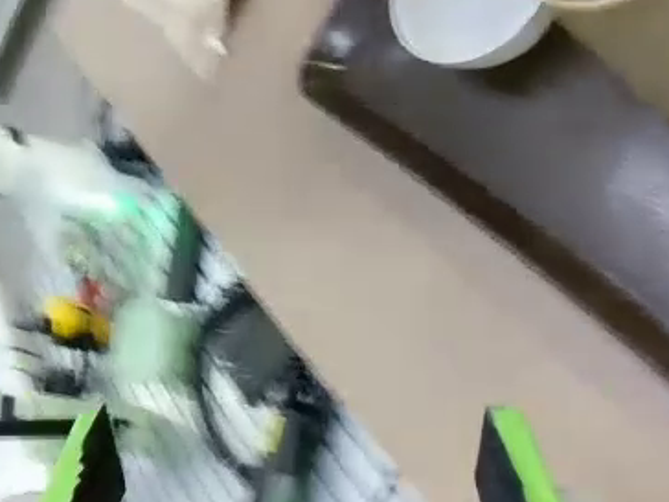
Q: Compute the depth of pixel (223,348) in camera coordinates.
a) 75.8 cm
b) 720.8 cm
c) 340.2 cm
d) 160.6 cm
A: a
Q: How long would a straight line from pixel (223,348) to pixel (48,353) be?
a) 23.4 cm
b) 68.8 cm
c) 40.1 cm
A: c
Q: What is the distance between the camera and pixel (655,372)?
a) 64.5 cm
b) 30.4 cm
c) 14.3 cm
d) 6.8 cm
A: b
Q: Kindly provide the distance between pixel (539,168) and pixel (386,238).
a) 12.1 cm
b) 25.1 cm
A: a
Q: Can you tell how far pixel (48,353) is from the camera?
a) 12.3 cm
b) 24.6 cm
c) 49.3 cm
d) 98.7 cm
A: d
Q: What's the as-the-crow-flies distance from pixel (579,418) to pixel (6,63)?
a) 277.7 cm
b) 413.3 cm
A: b
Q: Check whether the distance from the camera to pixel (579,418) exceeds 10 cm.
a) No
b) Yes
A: b
